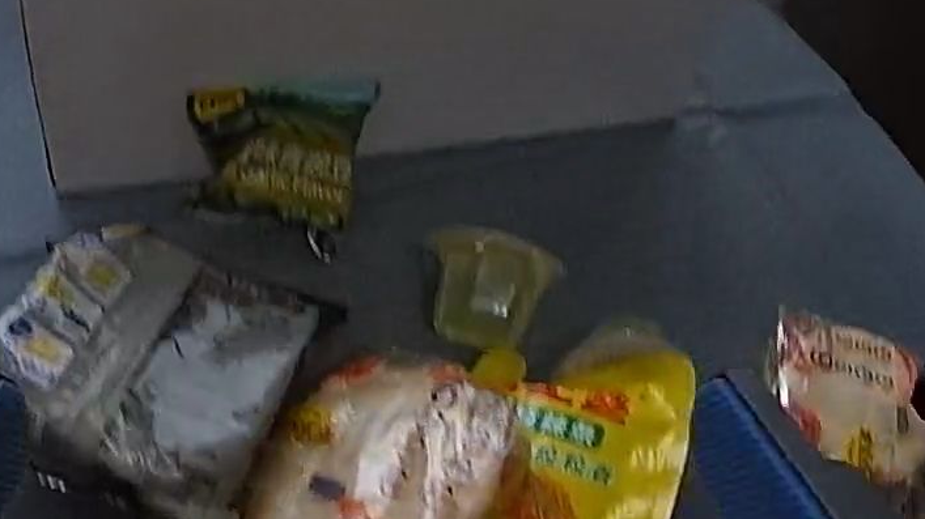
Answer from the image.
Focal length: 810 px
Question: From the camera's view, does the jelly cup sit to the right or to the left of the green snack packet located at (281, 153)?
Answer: right

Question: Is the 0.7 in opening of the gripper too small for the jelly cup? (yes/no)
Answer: yes

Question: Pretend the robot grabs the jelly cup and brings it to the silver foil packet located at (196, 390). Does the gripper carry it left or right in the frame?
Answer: left

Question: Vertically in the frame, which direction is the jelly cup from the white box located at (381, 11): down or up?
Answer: down

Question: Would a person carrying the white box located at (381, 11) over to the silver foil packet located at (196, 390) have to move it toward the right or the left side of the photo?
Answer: left

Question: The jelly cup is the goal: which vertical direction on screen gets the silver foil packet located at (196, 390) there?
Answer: up

